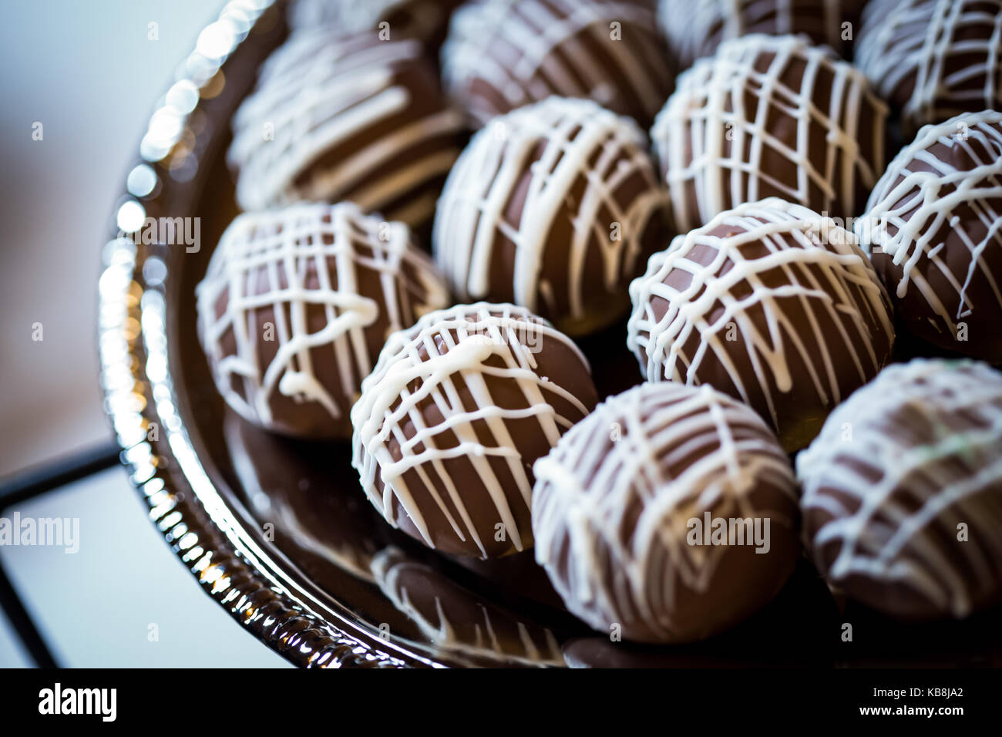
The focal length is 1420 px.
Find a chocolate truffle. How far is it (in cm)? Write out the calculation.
Position in the image: (765, 314)
Opposite edges: (630, 290), (892, 338)
Span in the image = sqrt((892 - 630)^2 + (338 - 290)^2) = 266 px
Actual span ≈ 3.4 cm
Distance from the camera = focal length * actual span / span in the image = 1420 * 3.4 / 266 = 18.2 cm
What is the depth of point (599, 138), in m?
0.21
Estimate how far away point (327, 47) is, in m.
0.24
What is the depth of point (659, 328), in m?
0.18
